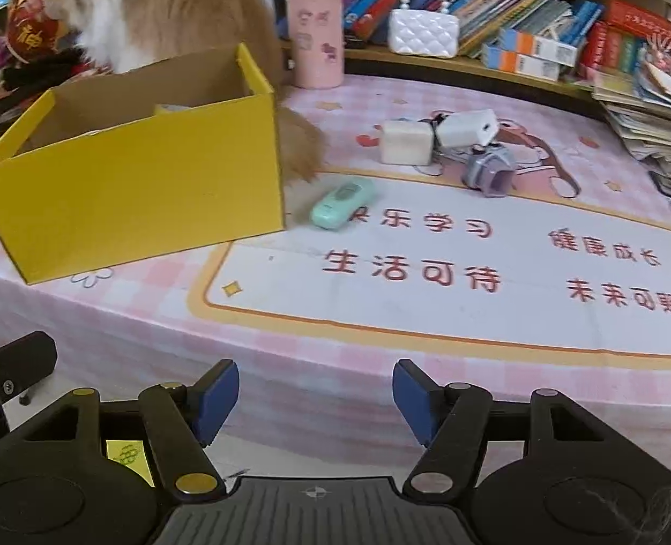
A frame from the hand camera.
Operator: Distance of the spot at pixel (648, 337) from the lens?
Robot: 25 centimetres
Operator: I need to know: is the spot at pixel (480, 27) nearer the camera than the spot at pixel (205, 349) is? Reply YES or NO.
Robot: NO
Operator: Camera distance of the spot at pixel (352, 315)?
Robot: 27 centimetres
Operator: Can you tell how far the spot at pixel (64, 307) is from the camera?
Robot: 28 centimetres
